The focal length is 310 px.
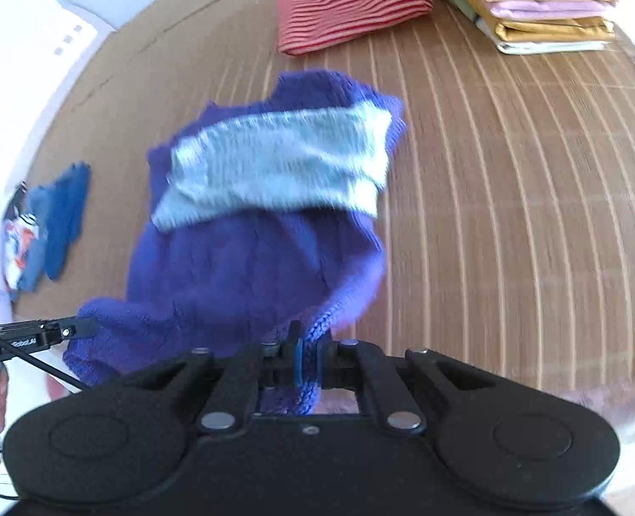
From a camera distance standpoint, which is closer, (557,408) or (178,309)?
(557,408)

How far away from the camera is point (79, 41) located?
3.433 ft

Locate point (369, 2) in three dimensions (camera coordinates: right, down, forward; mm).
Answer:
(64, -301, 278)

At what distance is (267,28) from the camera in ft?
1.314

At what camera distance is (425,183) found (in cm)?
23.6

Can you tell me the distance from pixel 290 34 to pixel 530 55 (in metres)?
0.279

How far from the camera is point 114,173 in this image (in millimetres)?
453

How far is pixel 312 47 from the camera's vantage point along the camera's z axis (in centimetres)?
31.2

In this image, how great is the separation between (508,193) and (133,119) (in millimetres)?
617

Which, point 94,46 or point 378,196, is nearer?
point 378,196

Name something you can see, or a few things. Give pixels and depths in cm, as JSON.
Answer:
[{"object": "pale blue sleeve", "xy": [279, 163], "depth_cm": 26.3}]

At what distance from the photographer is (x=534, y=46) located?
0.681 ft

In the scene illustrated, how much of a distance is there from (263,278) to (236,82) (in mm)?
288

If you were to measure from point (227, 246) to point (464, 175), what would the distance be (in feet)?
0.704

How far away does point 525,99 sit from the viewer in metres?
0.213

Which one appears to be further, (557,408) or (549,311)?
(549,311)

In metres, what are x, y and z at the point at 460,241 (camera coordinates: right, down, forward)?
(0.105, -0.012, 0.216)

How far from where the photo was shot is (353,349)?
96 millimetres
